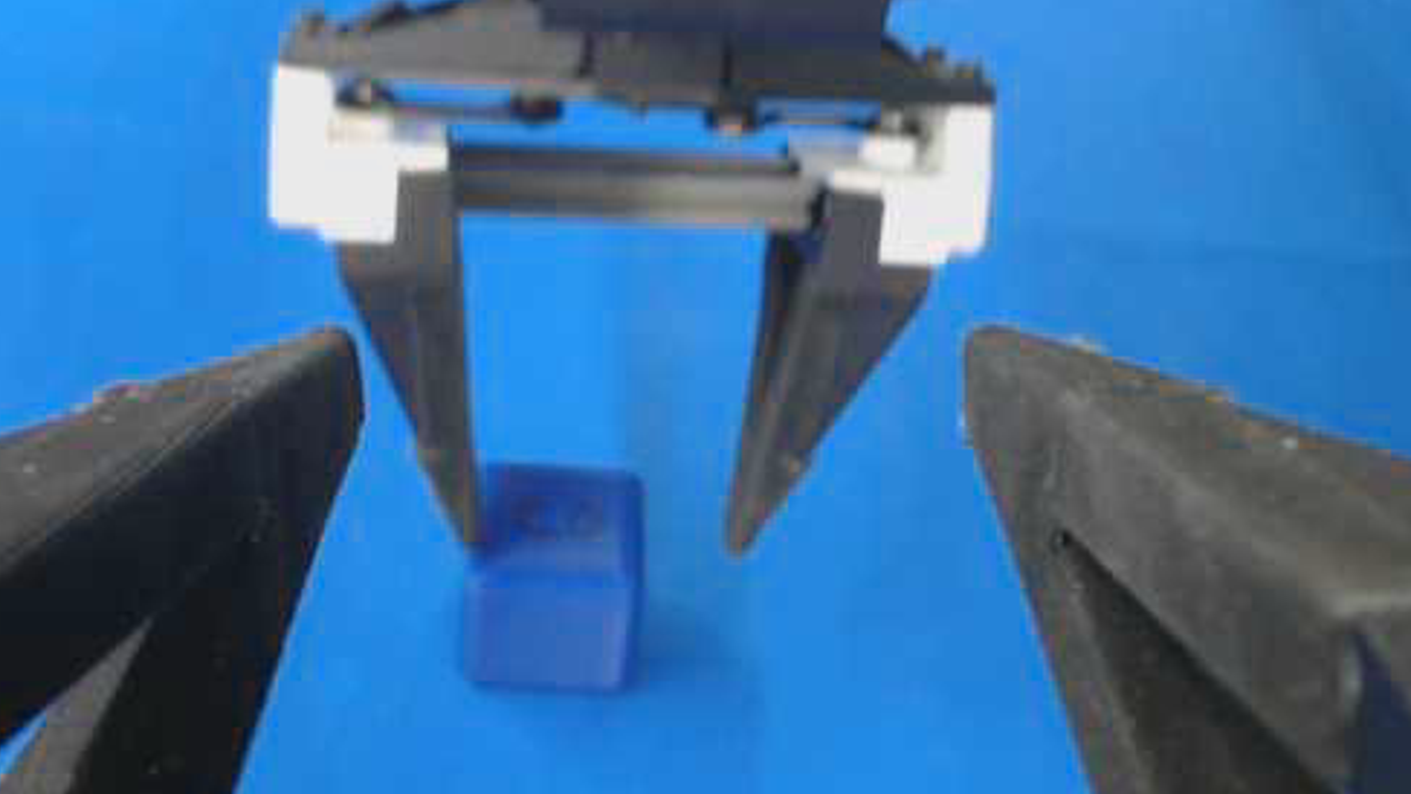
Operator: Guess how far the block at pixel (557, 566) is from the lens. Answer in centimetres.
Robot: 42.8cm or so.
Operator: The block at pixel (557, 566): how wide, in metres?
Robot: I'd put it at 0.039m.
